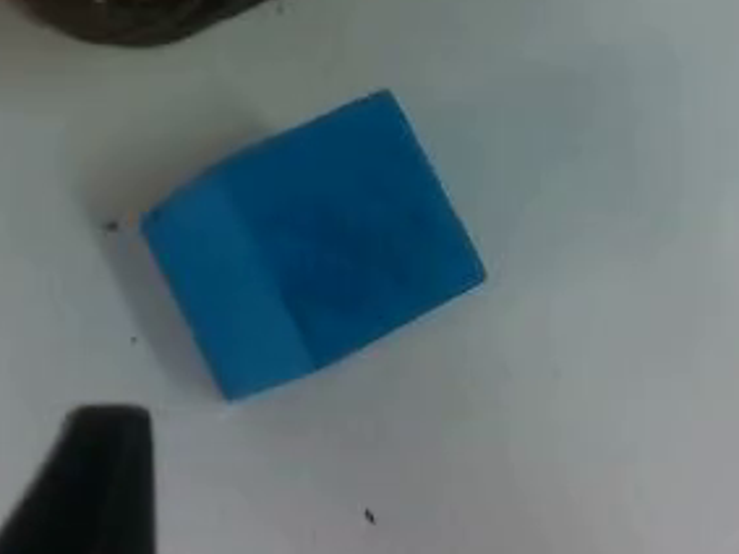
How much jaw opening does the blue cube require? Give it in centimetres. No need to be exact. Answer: 5
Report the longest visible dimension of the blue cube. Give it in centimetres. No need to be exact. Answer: 7
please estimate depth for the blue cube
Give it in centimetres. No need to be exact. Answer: 34
